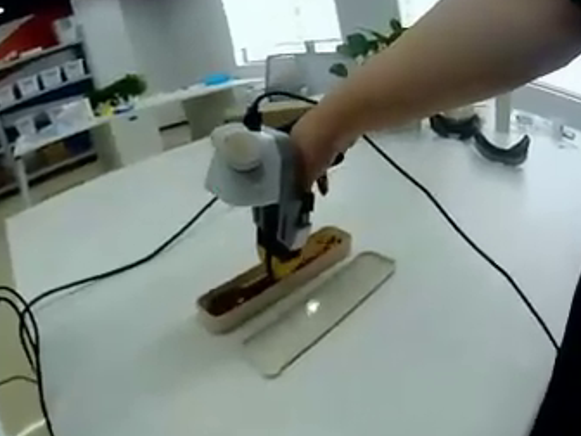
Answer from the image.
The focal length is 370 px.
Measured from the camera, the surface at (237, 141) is 11.6 in away.
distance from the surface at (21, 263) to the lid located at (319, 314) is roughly 22.9 in
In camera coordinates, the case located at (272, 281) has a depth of 17.1 in.
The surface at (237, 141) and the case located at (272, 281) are 7.8 in apart.
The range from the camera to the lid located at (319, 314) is 16.0 in.
